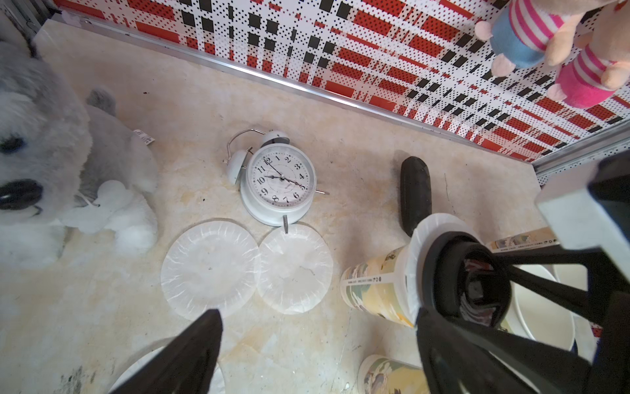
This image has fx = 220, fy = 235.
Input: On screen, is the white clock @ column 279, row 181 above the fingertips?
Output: Yes.
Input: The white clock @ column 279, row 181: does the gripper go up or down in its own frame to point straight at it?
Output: It's down in the gripper's frame.
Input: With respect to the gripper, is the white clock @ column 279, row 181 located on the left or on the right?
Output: Easy: left.
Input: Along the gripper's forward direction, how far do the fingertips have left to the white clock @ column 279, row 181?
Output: The white clock @ column 279, row 181 is 23.7 cm ahead.
